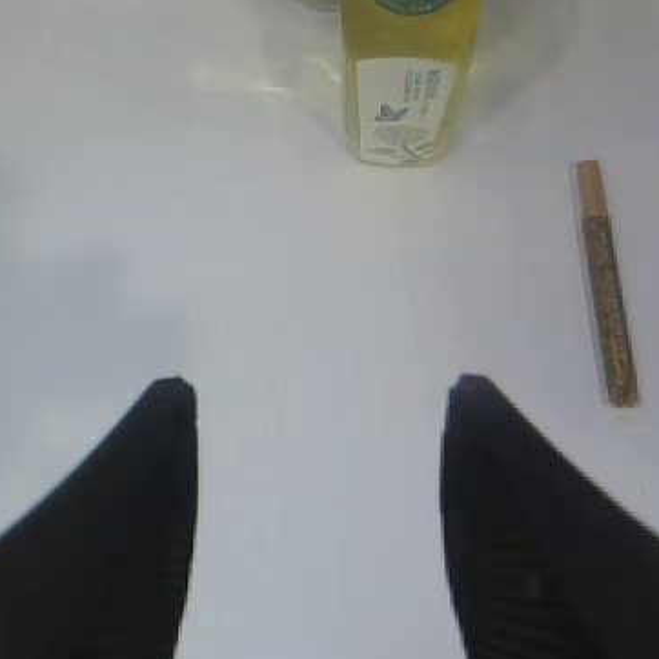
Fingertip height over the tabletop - 34 cm
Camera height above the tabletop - 46 cm
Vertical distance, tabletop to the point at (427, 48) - 13 cm
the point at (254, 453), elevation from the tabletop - 0 cm
